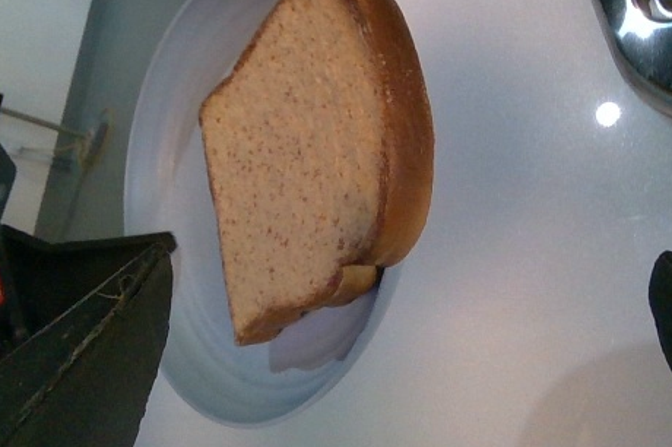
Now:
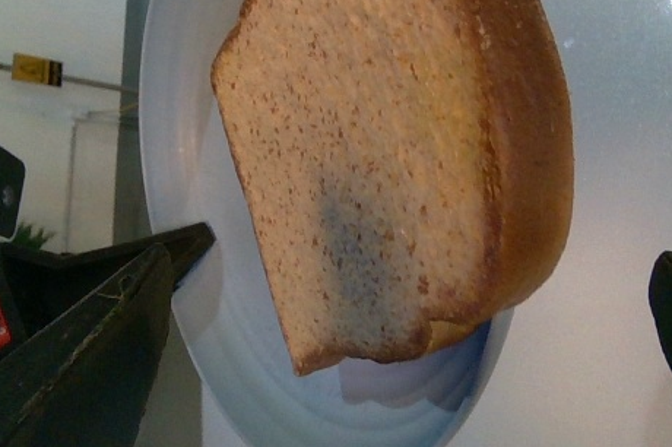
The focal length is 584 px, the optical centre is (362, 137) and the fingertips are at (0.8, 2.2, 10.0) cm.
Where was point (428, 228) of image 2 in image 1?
[347, 207]
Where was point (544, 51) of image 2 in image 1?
[421, 108]
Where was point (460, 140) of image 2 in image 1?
[371, 152]
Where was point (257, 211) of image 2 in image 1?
[223, 215]
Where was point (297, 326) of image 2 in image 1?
[244, 302]
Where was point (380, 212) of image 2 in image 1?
[319, 201]
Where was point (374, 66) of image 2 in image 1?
[327, 109]
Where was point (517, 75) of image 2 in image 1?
[405, 118]
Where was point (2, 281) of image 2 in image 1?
[1, 253]
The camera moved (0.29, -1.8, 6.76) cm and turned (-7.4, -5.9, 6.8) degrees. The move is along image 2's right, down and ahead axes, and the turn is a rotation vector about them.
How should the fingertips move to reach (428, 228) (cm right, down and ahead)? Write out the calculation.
Same point in image 1: (347, 207)
Lens distortion: small
Without the rotation = (347, 207) rotated by (7.4, 5.9, -6.8) degrees = (411, 129)
Shift in y = 129 - 228 = -99 px
Pixels from centre = 129 - 137 = -8 px
Depth = (focal length · move down - pixels from centre · move ahead) / shift = (584 · (-1.8) - (-8) · 6.76) / (-99) = (-1051.2 - (-54.08)) / (-99) = -997.12 / (-99) = 10.1 cm
Right of the camera = (x - centre x) · depth / focal length = (428 - 362) · 10.1 / 584 = 1.1 cm
Down from the camera = (y - centre y) · depth / focal length = (228 - 137) · 10.1 / 584 = 1.6 cm
From the fingertips = (right, down, depth) - fingertips = (1.1, 1.6, 10.1) - (0.8, 2.2, 10.0) = (0.3, -0.6, 0.1) cm
Is that point where the fingertips would close? yes
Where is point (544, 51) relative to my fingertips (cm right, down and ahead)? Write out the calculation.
Same point in image 1: (421, 108)
Lens distortion: small
Without the rotation = (421, 108) rotated by (7.4, 5.9, -6.8) degrees = (475, 20)
Shift in x = 475 - 544 = -69 px
Pixels from centre = 475 - 362 = 113 px
Depth = (focal length · move right - pixels from centre · move ahead) / shift = (584 · 0.29 - 113 · 6.76) / (-69) = (169.36 - 763.88) / (-69) = -594.52 / (-69) = 8.6 cm
Right of the camera = (x - centre x) · depth / focal length = (544 - 362) · 8.6 / 584 = 2.7 cm
Down from the camera = (y - centre y) · depth / focal length = (51 - 137) · 8.6 / 584 = -1.3 cm
From the fingertips = (right, down, depth) - fingertips = (2.7, -1.3, 8.6) - (0.8, 2.2, 10.0) = (1.9, -3.5, -1.4) cm
Is that point where the fingertips would close? no
